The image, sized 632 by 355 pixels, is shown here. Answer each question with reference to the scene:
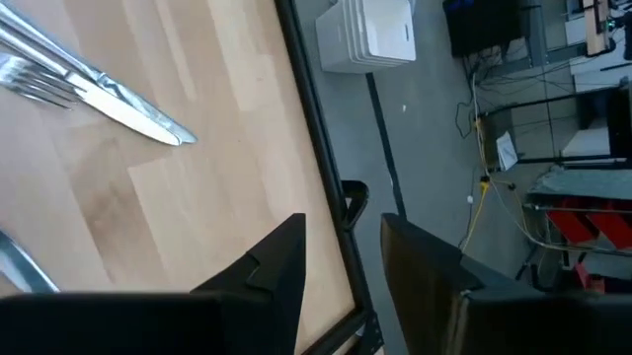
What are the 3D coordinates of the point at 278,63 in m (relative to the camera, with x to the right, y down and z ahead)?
(-0.049, -0.153, 0.438)

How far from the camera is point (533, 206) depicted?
328.0cm

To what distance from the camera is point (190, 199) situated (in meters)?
0.354

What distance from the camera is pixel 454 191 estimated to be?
2.425 meters

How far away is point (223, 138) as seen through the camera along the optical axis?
38.3cm

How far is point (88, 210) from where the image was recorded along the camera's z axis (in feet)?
0.963

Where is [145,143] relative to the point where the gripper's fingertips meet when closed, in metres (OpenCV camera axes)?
(-0.184, -0.051, 0.218)

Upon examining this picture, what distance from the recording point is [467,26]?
2.344m

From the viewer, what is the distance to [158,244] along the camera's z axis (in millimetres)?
331

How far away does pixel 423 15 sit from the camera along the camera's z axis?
2.235m

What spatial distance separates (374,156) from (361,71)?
47.3 cm

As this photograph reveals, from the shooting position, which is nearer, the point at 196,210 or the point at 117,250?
the point at 117,250

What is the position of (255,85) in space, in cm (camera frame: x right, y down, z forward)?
(-7.7, -11.6, 41.3)

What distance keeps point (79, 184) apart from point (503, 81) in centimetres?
328.0

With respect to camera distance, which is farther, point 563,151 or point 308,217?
point 563,151

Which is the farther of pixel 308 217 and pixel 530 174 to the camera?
pixel 530 174

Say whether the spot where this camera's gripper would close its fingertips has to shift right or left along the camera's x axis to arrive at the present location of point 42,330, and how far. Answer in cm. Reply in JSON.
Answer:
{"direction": "left", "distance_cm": 4.0}

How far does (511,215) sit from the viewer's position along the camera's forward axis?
3.108 meters

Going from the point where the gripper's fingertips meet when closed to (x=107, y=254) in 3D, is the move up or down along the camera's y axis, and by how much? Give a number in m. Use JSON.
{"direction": "down", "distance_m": 0.057}

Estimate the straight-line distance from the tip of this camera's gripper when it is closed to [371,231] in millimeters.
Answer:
1740

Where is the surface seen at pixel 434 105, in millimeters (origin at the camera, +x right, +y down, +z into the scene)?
(859, -503, 2281)

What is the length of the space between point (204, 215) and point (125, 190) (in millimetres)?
85

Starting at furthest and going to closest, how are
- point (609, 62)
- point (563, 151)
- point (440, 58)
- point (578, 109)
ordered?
1. point (563, 151)
2. point (578, 109)
3. point (609, 62)
4. point (440, 58)

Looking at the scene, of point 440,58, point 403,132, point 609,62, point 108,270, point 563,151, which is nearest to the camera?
point 108,270

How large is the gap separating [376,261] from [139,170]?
5.429 feet

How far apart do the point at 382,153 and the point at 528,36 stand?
4.580 feet

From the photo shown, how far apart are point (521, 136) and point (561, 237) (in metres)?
1.240
